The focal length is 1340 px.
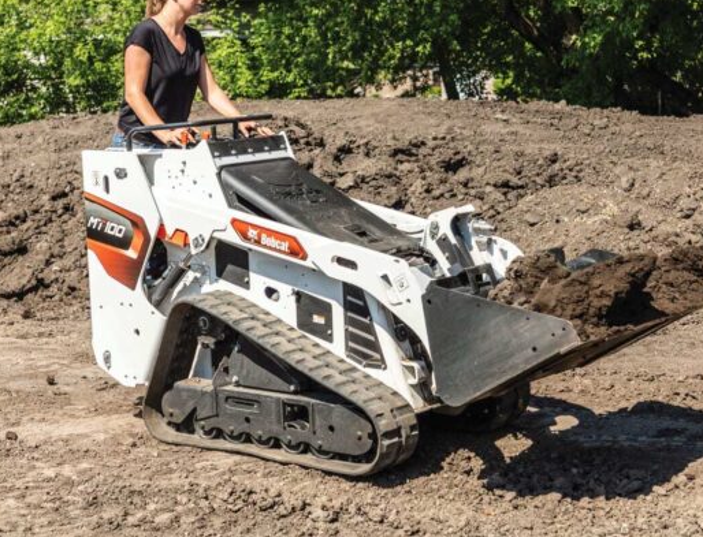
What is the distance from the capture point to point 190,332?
679 centimetres

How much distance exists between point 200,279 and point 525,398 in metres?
1.75

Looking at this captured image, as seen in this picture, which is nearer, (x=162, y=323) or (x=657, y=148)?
(x=162, y=323)

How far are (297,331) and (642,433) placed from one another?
6.29 ft

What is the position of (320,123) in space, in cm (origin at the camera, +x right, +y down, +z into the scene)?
(-30, -143, 1326)

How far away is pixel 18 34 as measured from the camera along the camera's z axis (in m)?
17.9

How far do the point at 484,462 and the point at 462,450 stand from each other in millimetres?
175

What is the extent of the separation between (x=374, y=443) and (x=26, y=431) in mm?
2270

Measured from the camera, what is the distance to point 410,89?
66.8ft

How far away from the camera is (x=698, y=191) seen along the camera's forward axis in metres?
11.1

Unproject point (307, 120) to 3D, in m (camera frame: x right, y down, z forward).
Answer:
(-0.44, -1.47, 13.32)

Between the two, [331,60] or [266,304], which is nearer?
[266,304]

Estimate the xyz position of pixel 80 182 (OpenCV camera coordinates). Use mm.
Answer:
(-2547, -809, 12655)

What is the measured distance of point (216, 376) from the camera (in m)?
6.63

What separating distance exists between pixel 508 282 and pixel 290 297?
1.04m

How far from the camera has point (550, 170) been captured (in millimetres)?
11849

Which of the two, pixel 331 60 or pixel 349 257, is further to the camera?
pixel 331 60

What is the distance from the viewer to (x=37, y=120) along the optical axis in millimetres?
16279

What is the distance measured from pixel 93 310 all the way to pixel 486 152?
19.1ft

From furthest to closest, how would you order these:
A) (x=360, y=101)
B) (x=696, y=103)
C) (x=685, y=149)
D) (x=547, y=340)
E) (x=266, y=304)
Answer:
(x=696, y=103)
(x=360, y=101)
(x=685, y=149)
(x=266, y=304)
(x=547, y=340)

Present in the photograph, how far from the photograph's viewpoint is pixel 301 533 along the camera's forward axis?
18.7ft

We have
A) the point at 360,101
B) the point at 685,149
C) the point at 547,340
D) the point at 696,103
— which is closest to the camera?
the point at 547,340

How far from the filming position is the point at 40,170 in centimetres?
1294
